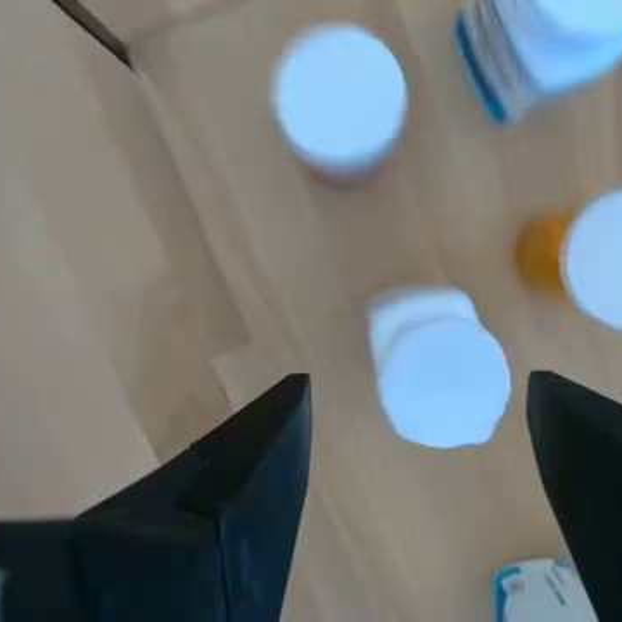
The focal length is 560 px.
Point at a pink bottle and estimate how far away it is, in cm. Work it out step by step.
Pixel: (337, 95)
Edge pixels: (280, 127), (399, 67)
Span in the image = √((399 − 280)² + (127 − 67)²) = 133 px
Real span ≈ 3.8 cm
Distance from the camera = focal length × real span ÷ span in the image = 560 × 3.8 ÷ 133 = 16.0 cm
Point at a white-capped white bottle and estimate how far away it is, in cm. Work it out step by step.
Pixel: (443, 380)
Edge pixels: (376, 375), (504, 357)
Span in the image = √((504 − 376)² + (375 − 357)²) = 129 px
Real span ≈ 3.8 cm
Distance from the camera = focal length × real span ÷ span in the image = 560 × 3.8 ÷ 129 = 16.5 cm
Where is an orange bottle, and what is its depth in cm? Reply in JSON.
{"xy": [621, 260], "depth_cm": 17.9}
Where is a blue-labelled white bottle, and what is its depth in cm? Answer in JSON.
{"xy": [546, 42], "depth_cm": 16.9}
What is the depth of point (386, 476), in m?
0.252
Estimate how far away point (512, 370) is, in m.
0.251
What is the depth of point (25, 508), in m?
0.294
